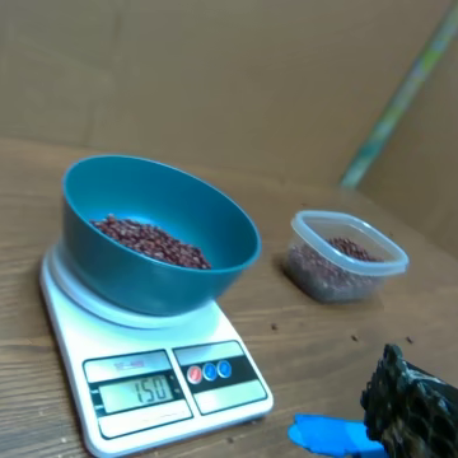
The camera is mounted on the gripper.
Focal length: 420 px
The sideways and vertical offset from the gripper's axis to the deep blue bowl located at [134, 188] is 0.05 m left and 0.07 m down.
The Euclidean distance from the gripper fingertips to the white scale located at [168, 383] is 0.22 m.
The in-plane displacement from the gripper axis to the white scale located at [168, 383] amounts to 0.01 m left and 0.16 m down.
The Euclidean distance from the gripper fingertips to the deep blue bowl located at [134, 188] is 0.33 m.
